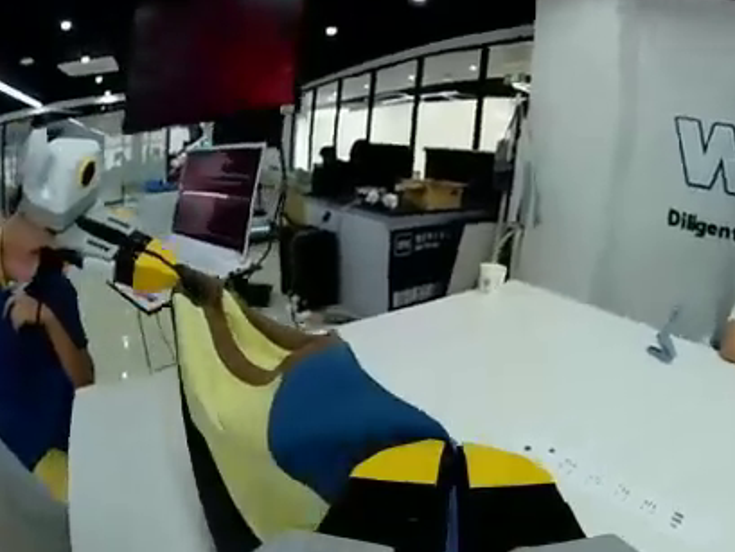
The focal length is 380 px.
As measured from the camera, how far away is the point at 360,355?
27.74 inches

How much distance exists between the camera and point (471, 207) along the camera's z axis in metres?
2.561

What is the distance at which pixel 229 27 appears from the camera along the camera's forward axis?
0.599 metres

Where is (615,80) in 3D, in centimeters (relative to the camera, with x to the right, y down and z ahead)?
(154.6, -130.1, 184.1)

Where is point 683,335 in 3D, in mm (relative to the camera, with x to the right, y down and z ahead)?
(2078, 422, 1873)

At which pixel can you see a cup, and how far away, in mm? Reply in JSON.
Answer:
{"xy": [491, 279], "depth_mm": 974}

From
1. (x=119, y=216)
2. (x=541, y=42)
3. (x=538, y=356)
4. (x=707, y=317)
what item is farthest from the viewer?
(x=541, y=42)

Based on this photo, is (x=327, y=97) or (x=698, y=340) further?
(x=327, y=97)

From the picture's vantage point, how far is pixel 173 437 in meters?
0.458

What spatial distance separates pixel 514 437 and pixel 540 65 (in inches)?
107.20

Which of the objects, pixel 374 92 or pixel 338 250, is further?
pixel 374 92

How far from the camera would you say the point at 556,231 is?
7.922 ft

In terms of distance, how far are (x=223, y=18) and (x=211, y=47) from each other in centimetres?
6.4

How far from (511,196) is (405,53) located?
3.052 meters

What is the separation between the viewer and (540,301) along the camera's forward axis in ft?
3.183

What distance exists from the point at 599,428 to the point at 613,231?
2256 mm

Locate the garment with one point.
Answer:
(317, 421)

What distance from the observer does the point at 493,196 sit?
2.622 metres

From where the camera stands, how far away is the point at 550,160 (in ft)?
7.709

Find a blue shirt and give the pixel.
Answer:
(17, 367)
